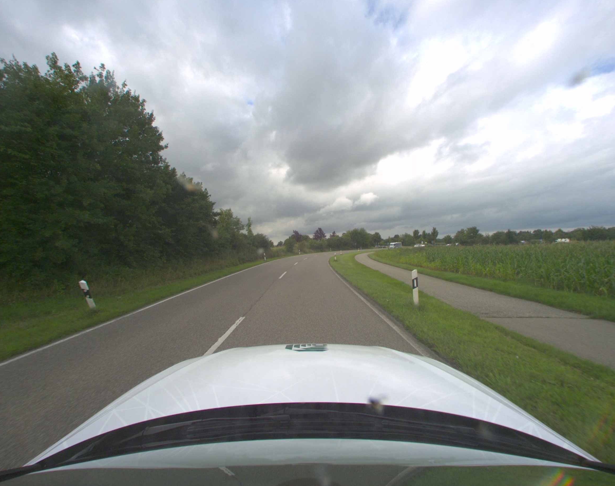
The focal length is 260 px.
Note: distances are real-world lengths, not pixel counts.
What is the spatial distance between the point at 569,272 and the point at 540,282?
1.24 meters

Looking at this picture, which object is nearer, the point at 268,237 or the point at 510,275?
the point at 510,275

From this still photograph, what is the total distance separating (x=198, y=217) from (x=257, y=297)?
41.2 ft

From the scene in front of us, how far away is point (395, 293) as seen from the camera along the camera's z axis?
29.1 ft

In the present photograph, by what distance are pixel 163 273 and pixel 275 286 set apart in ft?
29.5

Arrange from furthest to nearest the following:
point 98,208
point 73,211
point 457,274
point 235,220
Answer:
point 235,220, point 457,274, point 98,208, point 73,211

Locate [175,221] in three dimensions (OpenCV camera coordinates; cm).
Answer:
(-1010, -157, 1932)

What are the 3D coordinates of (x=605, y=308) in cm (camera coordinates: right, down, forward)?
(761, 166, 667)

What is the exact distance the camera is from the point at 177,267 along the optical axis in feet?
57.5

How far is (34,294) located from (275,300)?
8.88 meters

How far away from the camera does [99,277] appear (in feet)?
39.0

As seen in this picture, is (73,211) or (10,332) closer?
(10,332)

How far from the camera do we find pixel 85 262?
11.0 metres

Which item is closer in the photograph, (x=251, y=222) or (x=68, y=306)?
(x=68, y=306)

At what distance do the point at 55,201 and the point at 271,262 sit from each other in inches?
814

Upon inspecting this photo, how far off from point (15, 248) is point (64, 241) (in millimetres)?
1289

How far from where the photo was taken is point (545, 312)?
705 centimetres

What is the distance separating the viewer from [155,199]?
13782 mm

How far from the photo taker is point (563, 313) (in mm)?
6966

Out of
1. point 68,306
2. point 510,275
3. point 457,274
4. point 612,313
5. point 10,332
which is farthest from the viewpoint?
point 457,274

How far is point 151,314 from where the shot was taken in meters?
6.42

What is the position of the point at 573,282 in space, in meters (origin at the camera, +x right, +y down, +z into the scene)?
(9.28, 1.37, 9.13)

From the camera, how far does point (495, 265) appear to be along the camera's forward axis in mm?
13047
